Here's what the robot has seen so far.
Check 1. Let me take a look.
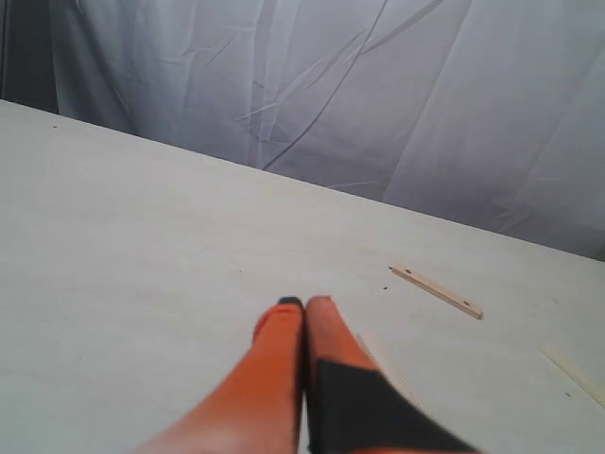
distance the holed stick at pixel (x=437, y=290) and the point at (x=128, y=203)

A string stretched from the holed stick at pixel (x=437, y=290) to the point at (x=128, y=203) would measure 37.0 centimetres.

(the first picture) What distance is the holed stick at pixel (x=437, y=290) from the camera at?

Looking through the camera, the holed stick at pixel (x=437, y=290) is about 56.1 centimetres away.

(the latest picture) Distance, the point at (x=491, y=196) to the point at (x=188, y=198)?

The direct distance between the point at (x=491, y=196) and the point at (x=188, y=198) works out to 60.4 centimetres.

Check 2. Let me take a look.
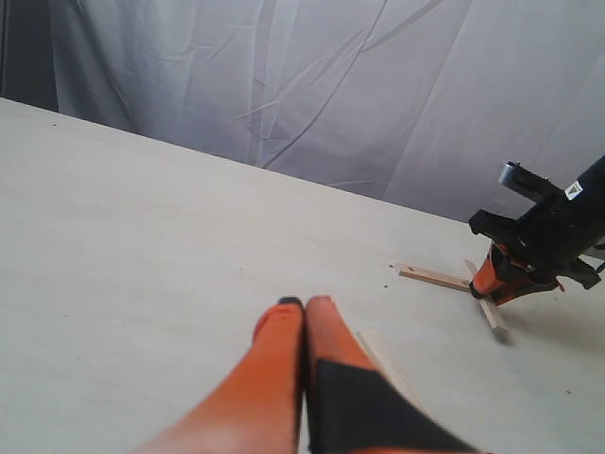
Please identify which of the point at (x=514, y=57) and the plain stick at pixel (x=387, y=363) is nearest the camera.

Of the point at (x=514, y=57) and the plain stick at pixel (x=387, y=363), the shallower in depth is the plain stick at pixel (x=387, y=363).

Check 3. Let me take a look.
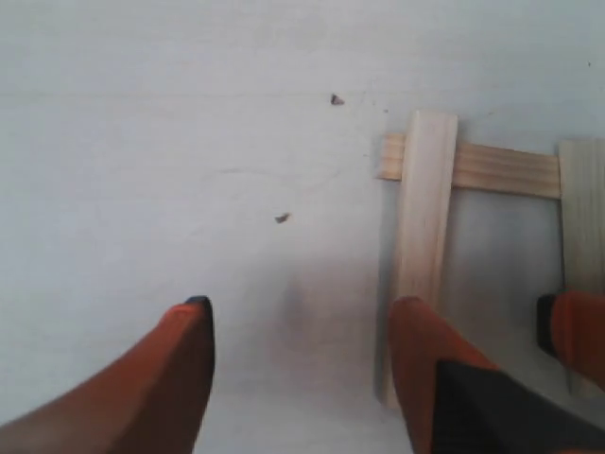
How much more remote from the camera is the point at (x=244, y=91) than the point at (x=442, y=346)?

Behind the point at (x=442, y=346), at a greater camera distance, sits the point at (x=244, y=91), by 8.2 centimetres.

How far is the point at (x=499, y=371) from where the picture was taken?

The estimated depth of the point at (x=499, y=371) from the camera is 8.4 centimetres.

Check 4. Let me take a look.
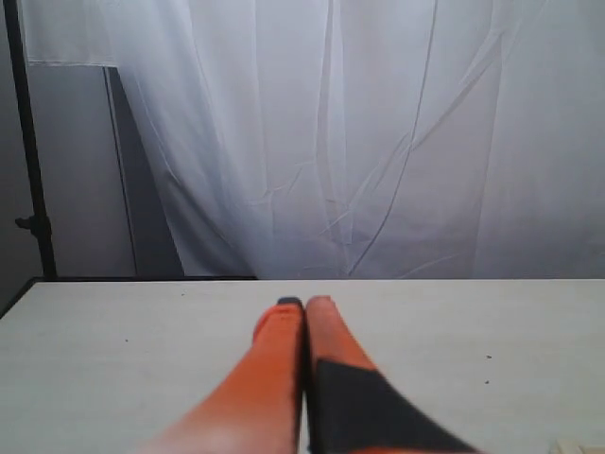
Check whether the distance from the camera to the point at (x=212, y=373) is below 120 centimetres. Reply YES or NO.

YES

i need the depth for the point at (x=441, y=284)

From the viewpoint of this photo, the point at (x=441, y=284) is 78.6 centimetres away.

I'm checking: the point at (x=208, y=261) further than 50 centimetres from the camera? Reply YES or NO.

YES

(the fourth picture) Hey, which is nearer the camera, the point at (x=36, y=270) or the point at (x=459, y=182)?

Measured from the camera, the closer of the point at (x=36, y=270) and the point at (x=459, y=182) is the point at (x=459, y=182).

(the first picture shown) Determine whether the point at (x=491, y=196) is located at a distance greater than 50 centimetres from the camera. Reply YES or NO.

YES

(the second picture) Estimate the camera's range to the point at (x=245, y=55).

Along the camera's viewing axis, the point at (x=245, y=55) is 76.6 centimetres out.

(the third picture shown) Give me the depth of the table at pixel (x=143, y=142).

The table at pixel (x=143, y=142) appears at a camera distance of 16.1 centimetres.

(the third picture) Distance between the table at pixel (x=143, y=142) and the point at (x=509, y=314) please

The point at (x=509, y=314) lies at a distance from the table at pixel (x=143, y=142) of about 16.7 centimetres.

